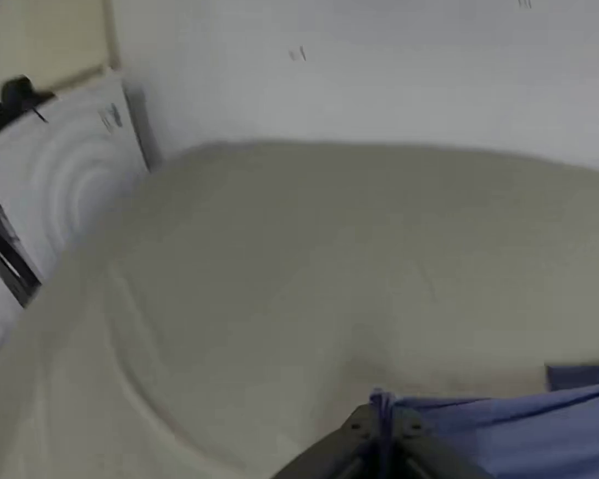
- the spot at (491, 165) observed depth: 27.7 inches
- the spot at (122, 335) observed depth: 16.3 inches
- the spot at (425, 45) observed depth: 28.8 inches
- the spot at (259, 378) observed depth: 12.8 inches
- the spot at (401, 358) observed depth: 12.2 inches
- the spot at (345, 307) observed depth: 15.2 inches
